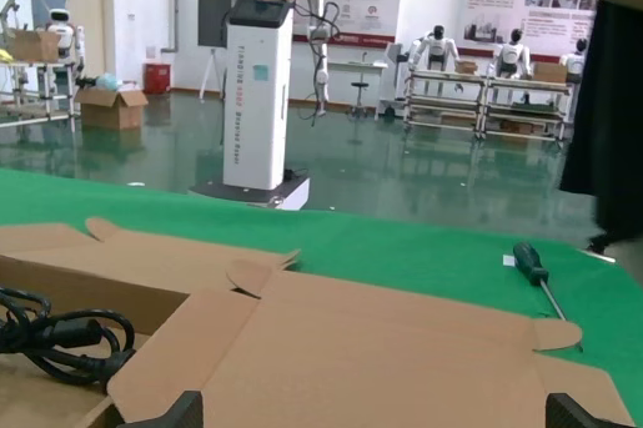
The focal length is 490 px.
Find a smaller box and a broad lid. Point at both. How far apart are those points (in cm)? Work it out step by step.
Smaller box: at (10, 424), depth ≈ 33.7 cm
Broad lid: at (372, 387), depth ≈ 33.5 cm
Gap across the image ≈ 25.4 cm
Depth gap = 33.7 - 33.5 = 0.2 cm
Straight-line distance = √(gap across the image² + depth gap²) = √(25.4² + 0.2²) = 25.4 cm
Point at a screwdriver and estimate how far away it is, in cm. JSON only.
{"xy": [535, 275], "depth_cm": 64.4}
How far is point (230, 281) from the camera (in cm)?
44.4
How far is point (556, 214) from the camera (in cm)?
346.6
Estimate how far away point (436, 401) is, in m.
0.33
